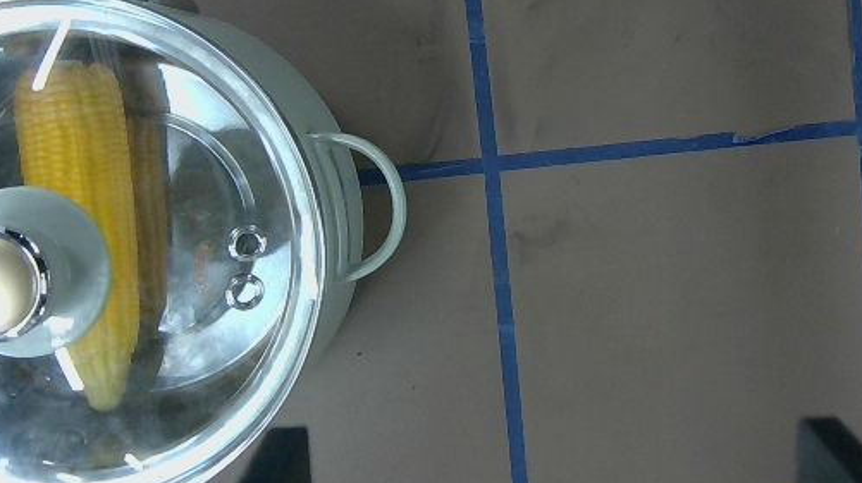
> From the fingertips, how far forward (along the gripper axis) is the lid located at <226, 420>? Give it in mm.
211
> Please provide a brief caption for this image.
Corn beneath a pot's glass lid
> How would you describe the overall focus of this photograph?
Slightly soft
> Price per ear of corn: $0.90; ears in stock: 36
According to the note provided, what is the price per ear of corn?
$0.90 per ear
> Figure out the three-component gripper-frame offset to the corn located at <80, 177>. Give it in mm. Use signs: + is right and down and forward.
(-217, -19, 242)
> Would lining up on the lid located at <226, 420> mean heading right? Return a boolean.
false
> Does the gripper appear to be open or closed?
The gripper appears to be open.
